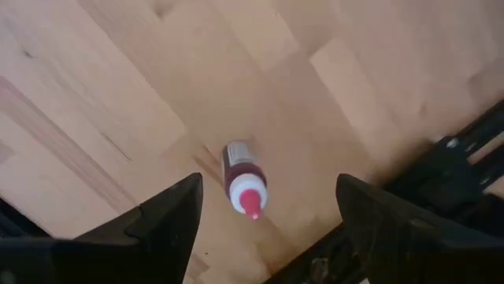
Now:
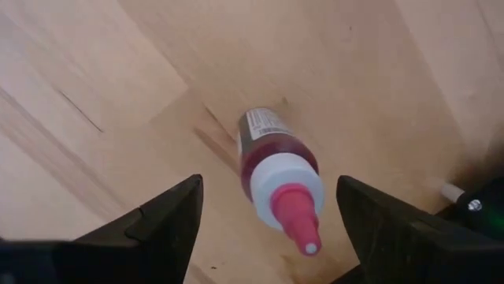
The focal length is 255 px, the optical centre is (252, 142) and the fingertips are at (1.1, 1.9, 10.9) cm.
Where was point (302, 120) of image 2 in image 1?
[263, 148]
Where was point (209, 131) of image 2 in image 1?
[202, 158]
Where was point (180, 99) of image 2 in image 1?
[184, 137]
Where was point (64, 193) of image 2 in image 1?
[102, 202]
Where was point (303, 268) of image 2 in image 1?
[270, 252]
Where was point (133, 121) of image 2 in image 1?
[151, 152]
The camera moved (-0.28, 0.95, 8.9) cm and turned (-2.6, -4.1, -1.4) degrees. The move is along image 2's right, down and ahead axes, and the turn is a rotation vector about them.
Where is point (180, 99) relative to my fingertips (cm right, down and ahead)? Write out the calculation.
Same point in image 1: (184, 137)
Lens distortion: small
Corrected for the turn = (184, 137) rotated by (2.6, 4.1, 1.4) degrees = (203, 124)
Disparity in y = 124 - 99 = 25 px
Pixels from centre = 124 - 142 = -18 px
Depth = (focal length * move down - pixels from centre * move ahead) / disparity = (255 * 0.95 - (-18) * 8.9) / 25 = (242.25 - (-160.2)) / 25 = 402.45 / 25 = 16.1 cm
Right of the camera = (x - centre x) * depth / focal length = (180 - 252) * 16.1 / 255 = -4.5 cm
Down from the camera = (y - centre y) * depth / focal length = (99 - 142) * 16.1 / 255 = -2.7 cm
From the fingertips = (right, down, depth) - fingertips = (-4.5, -2.7, 16.1) - (1.1, 1.9, 10.9) = (-5.6, -4.6, 5.2) cm
Between the fingers? no
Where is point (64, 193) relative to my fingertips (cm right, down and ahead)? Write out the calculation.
Same point in image 1: (102, 202)
Lens distortion: small
Corrected for the turn = (102, 202) rotated by (2.6, 4.1, 1.4) degrees = (126, 185)
Disparity in x = 126 - 64 = 62 px
Pixels from centre = 126 - 252 = -126 px
Depth = (focal length * move right - pixels from centre * move ahead) / disparity = (255 * (-0.28) - (-126) * 8.9) / 62 = (-71.4 - (-1121.4)) / 62 = 1050 / 62 = 16.9 cm
Right of the camera = (x - centre x) * depth / focal length = (64 - 252) * 16.9 / 255 = -12.5 cm
Down from the camera = (y - centre y) * depth / focal length = (193 - 142) * 16.9 / 255 = 3.4 cm
From the fingertips = (right, down, depth) - fingertips = (-12.5, 3.4, 16.9) - (1.1, 1.9, 10.9) = (-13.6, 1.5, 6.0) cm
Between the fingers? no
